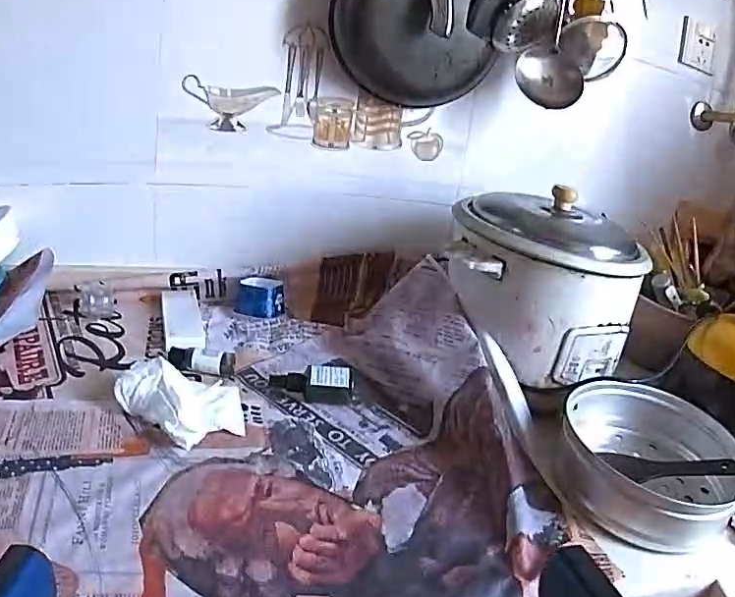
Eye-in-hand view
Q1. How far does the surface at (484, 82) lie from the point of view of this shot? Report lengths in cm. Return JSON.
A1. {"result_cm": 81.8}

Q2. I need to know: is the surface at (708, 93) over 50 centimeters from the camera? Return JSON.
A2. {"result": true}

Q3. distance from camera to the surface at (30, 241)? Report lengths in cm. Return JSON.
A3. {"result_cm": 78.1}

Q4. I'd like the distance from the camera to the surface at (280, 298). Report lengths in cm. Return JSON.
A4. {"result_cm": 82.0}

